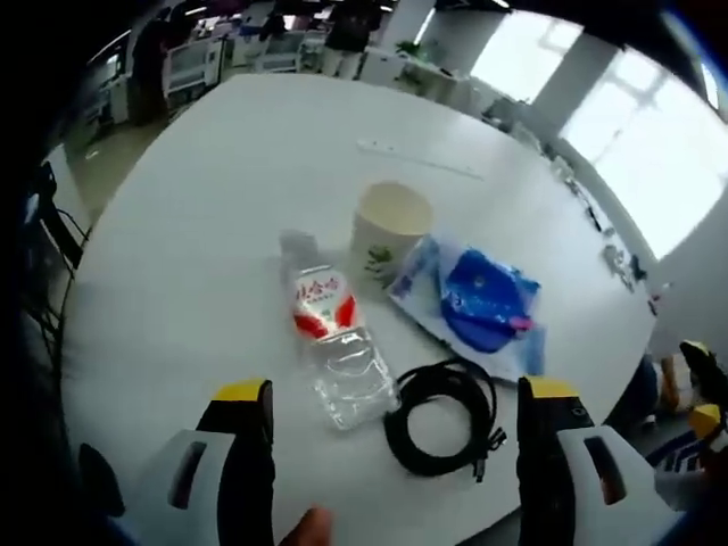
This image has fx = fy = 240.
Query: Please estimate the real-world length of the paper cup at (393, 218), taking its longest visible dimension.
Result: Roughly 4.1in at its longest.
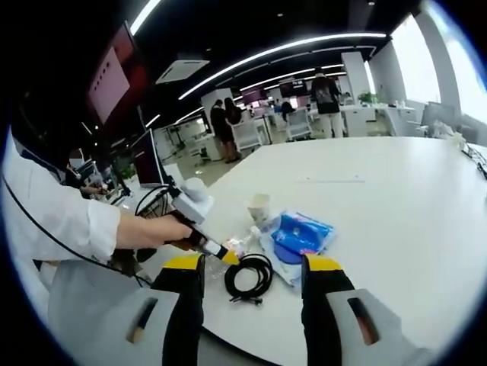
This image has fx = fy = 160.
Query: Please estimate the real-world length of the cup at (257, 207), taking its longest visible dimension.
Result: Roughly 3.3in at its longest.
